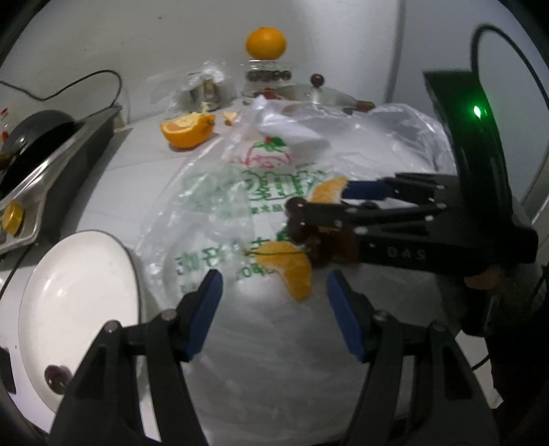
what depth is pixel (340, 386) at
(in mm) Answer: I'd estimate 108 mm.
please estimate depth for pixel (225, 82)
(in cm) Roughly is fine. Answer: 41 cm.
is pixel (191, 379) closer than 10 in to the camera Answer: yep
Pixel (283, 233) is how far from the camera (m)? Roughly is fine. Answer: Depth: 0.20 m.
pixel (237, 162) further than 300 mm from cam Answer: nope
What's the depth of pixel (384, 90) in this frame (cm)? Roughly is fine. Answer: The depth is 67 cm.
